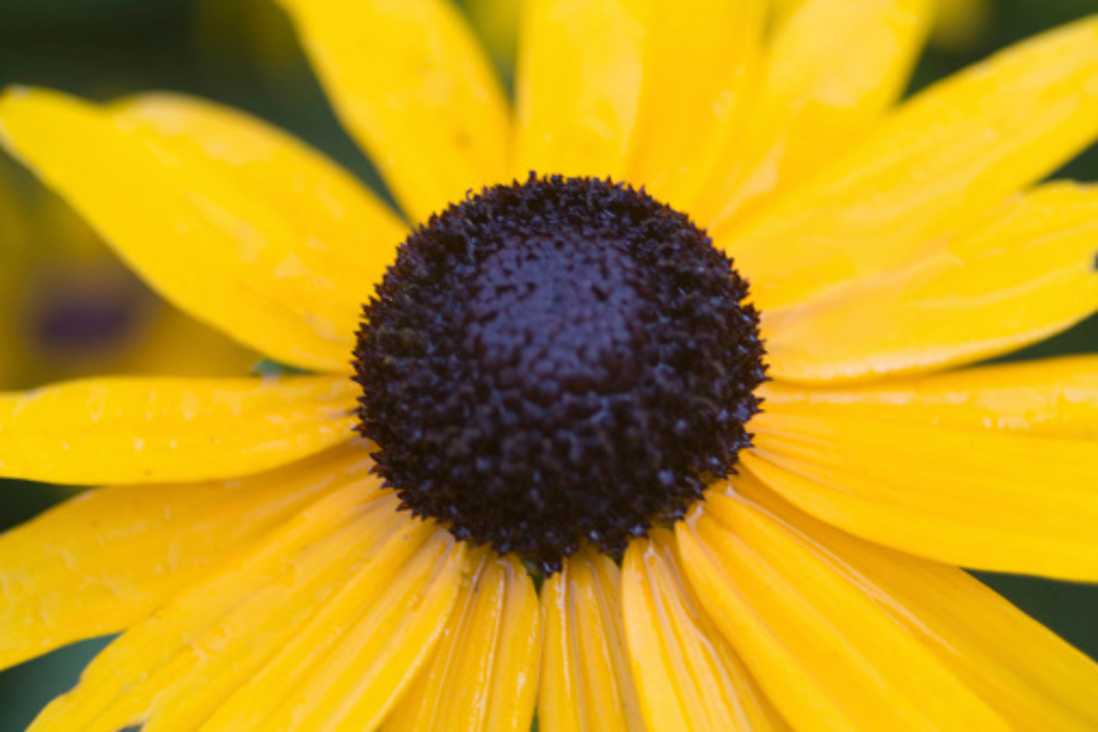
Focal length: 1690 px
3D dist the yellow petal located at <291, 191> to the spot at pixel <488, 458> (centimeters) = 2
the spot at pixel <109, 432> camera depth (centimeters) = 6
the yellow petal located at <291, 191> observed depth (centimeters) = 7
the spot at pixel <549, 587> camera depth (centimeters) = 6
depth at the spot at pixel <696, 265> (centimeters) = 6
